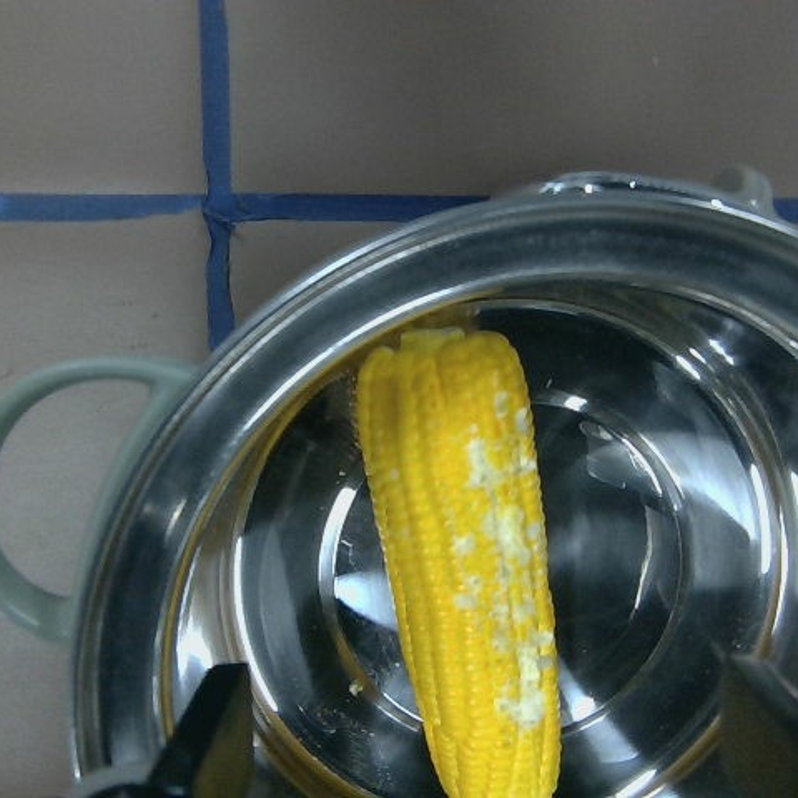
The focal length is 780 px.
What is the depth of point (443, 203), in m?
0.293
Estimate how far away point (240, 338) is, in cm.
17.1
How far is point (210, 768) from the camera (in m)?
0.112
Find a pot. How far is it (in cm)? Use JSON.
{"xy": [738, 394], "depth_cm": 25.2}
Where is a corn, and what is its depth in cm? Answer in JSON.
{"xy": [443, 403], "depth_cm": 21.2}
